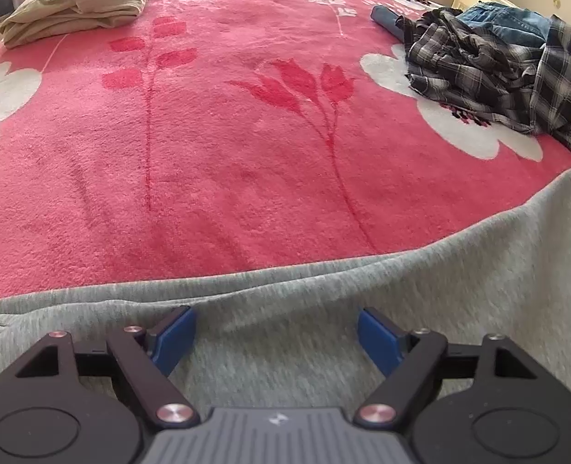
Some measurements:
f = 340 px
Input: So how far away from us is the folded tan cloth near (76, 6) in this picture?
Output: Close to 32.2cm.
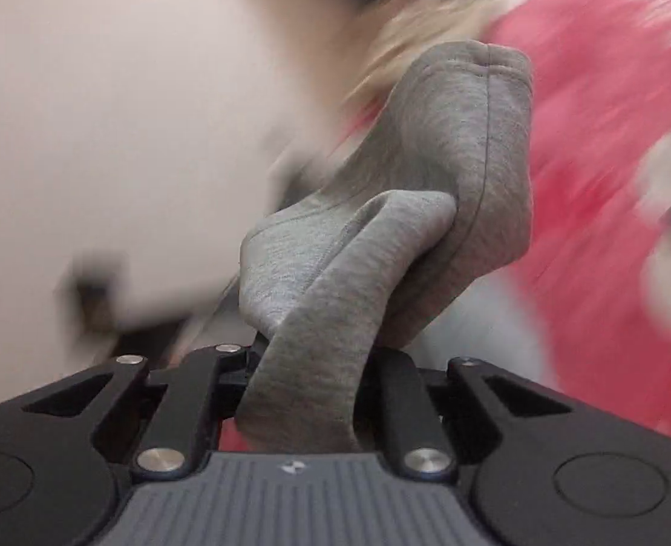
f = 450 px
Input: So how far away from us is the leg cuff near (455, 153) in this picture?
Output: Close to 9.7cm.
